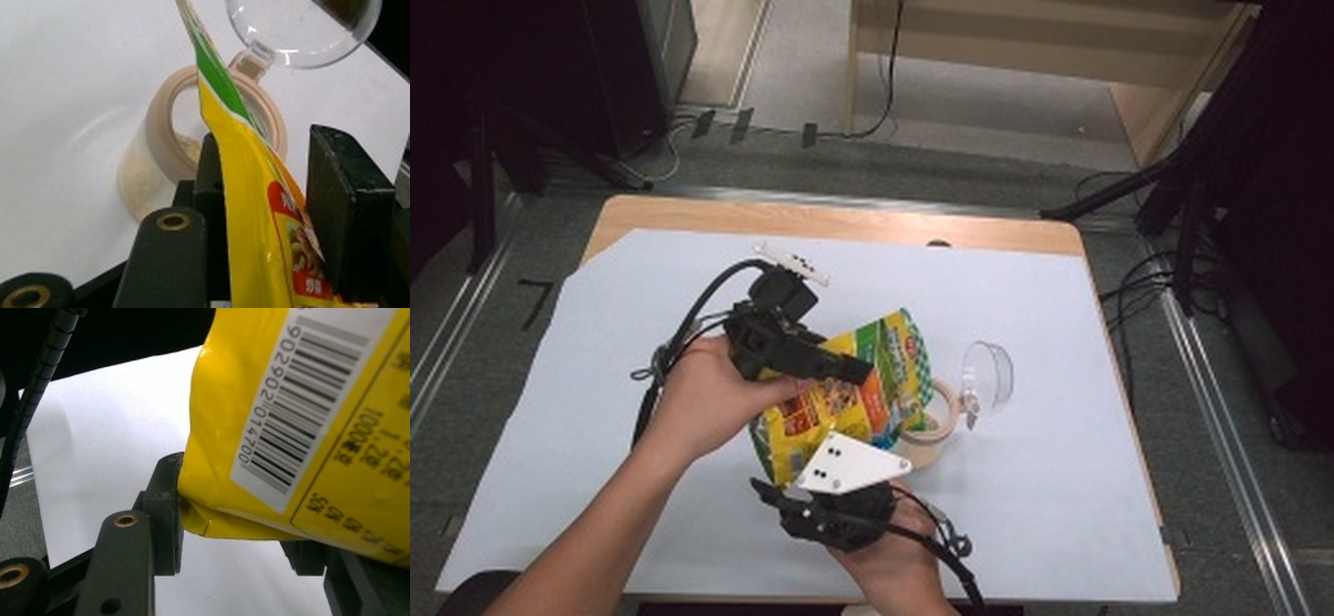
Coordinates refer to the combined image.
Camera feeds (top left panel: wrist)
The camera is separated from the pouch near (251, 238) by 84 mm.
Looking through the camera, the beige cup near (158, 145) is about 206 mm away.
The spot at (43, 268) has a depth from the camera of 246 mm.
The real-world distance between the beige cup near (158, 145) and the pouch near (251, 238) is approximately 128 mm.
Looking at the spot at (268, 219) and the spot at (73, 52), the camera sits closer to the spot at (268, 219).
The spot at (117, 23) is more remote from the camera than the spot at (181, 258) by 273 mm.
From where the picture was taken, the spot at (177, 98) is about 222 mm away.
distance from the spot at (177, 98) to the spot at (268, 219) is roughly 145 mm
